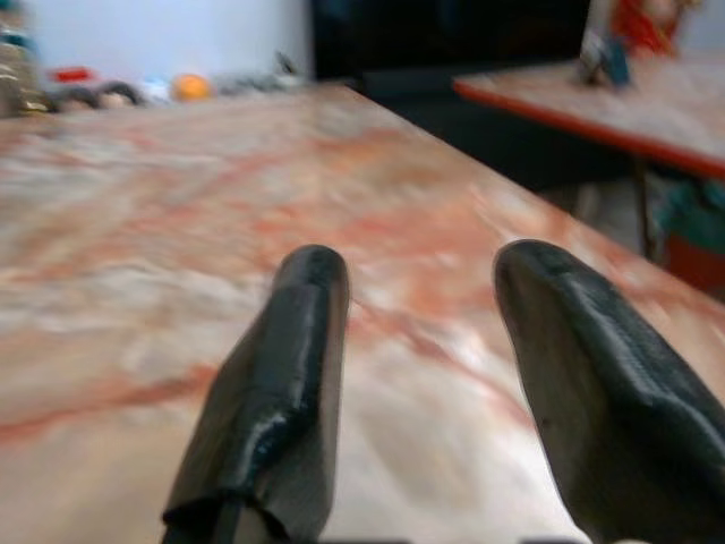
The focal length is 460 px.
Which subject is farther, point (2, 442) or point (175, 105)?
point (175, 105)

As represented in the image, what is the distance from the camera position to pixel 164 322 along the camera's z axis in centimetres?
28.0

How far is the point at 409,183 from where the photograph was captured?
466mm

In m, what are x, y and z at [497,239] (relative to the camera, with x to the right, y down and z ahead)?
(0.107, -0.021, 0.352)

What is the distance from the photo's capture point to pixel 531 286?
8.3 cm

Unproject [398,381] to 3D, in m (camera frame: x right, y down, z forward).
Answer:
(0.019, 0.058, 0.230)

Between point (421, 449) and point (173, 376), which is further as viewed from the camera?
point (173, 376)

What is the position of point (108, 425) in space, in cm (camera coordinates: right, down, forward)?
(-12.0, 7.6, 21.4)

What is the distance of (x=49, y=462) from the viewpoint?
7.76 inches

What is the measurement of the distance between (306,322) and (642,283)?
0.976 ft

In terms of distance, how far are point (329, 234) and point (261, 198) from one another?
10.7cm

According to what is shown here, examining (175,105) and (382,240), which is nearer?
(382,240)

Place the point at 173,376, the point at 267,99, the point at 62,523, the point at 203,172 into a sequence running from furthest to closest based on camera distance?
the point at 267,99
the point at 203,172
the point at 173,376
the point at 62,523

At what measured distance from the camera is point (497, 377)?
228 mm

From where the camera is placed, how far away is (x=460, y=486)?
7.09 inches

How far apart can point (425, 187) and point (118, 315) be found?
0.968 feet

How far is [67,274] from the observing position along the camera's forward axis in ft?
1.095

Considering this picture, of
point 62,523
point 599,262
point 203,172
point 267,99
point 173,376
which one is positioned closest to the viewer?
point 62,523

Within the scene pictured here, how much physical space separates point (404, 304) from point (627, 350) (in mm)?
224

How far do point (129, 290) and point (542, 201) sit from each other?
34.9cm

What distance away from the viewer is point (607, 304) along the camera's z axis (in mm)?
69

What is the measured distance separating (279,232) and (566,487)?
329mm

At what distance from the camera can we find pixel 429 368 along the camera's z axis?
23.6 cm
